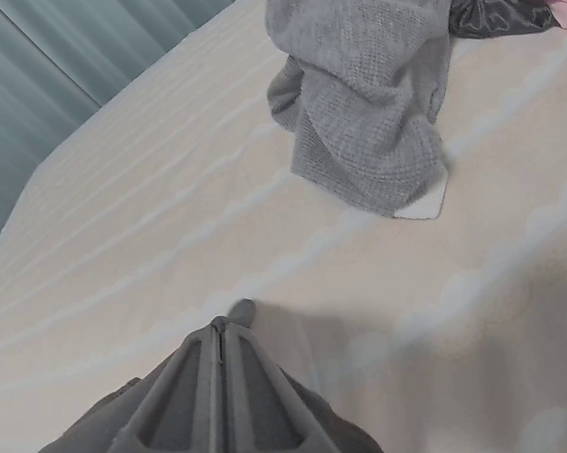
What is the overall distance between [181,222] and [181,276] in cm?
6.4

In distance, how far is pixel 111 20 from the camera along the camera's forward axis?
36.58 inches

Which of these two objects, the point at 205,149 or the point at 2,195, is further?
the point at 2,195

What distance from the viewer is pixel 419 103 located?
0.185 m

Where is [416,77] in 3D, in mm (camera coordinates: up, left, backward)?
(95, -94, -190)

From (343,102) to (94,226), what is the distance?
385mm

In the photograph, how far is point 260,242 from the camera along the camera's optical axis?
0.233 m

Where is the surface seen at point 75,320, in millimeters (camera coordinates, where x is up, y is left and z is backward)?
(-115, 225, -292)

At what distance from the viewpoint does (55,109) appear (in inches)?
43.99

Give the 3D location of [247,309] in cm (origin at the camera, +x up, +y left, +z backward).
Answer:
(-5.5, 2.2, -20.2)

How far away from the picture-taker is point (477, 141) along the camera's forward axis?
18.7cm

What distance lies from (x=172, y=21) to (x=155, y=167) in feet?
3.271

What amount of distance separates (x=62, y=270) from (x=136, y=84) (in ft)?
2.364

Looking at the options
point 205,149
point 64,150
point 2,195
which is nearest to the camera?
point 205,149

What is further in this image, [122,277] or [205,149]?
[205,149]

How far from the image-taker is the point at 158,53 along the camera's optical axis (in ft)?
3.552

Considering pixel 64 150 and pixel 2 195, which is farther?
pixel 2 195

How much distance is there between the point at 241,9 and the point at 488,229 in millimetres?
790

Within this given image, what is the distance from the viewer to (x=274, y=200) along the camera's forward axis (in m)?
0.249

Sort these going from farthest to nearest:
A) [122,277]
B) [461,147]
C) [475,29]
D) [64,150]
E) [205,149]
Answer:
[64,150]
[205,149]
[122,277]
[475,29]
[461,147]

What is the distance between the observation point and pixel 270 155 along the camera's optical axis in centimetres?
28.1

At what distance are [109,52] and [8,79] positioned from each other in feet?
1.805

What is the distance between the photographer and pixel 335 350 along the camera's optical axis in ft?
0.549
